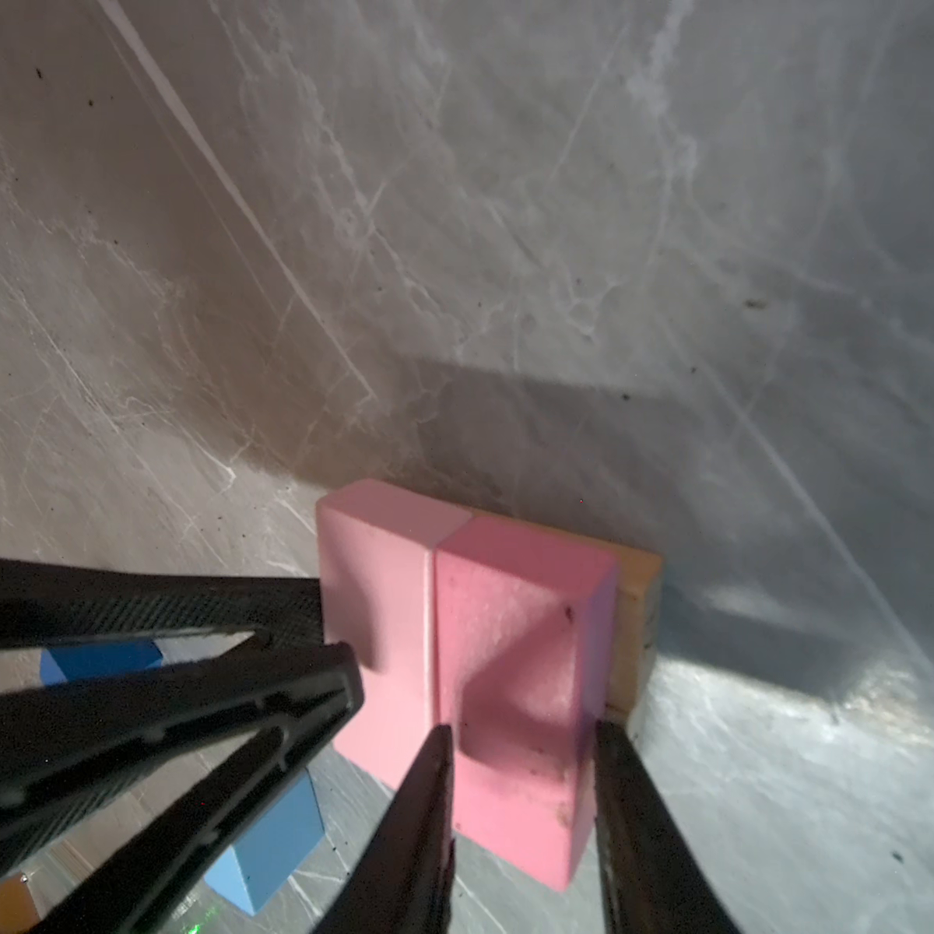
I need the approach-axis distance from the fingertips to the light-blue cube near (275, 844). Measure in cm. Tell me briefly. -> About 4.4 centimeters, forward only.
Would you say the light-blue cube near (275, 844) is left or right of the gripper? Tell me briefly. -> Easy: left.
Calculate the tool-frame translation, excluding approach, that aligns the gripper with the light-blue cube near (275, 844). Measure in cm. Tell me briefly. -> You'd move 8.5 centimeters to the left and 10.7 centimeters down.
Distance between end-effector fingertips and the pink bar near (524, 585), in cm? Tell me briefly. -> It measures 3.2 centimeters.
